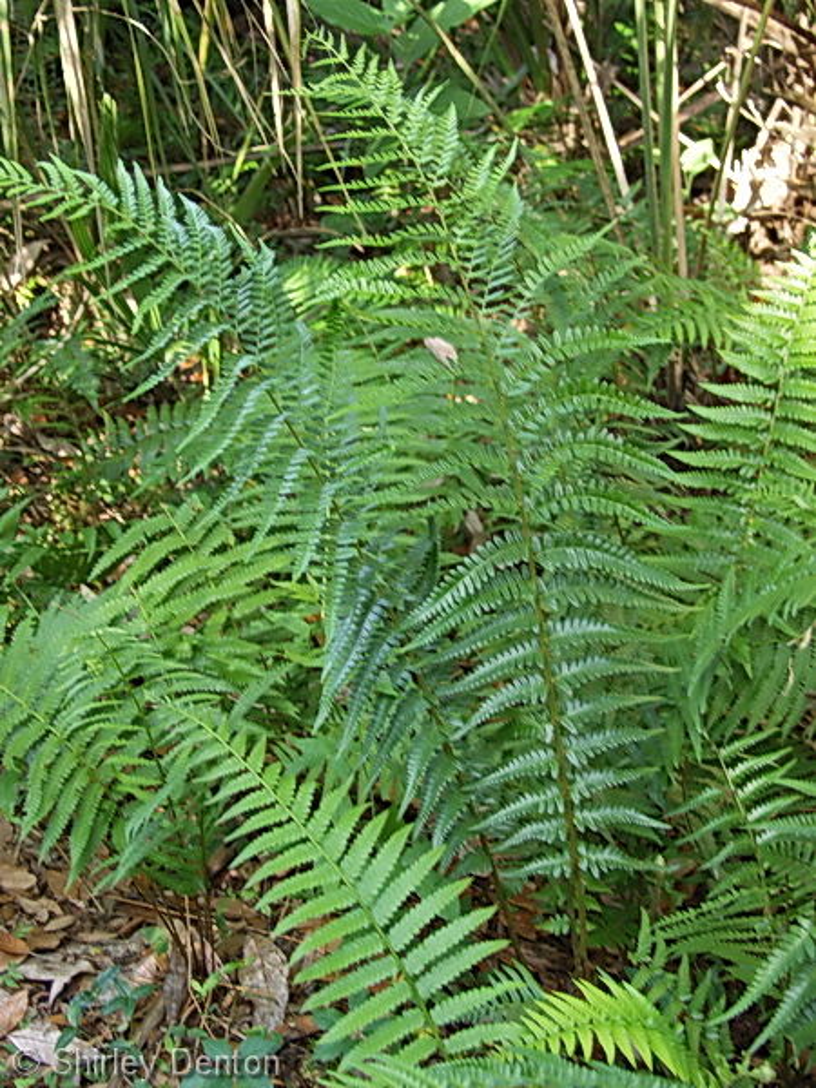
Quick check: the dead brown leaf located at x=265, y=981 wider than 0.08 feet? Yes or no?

Yes

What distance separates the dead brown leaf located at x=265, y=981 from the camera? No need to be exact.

~5 feet

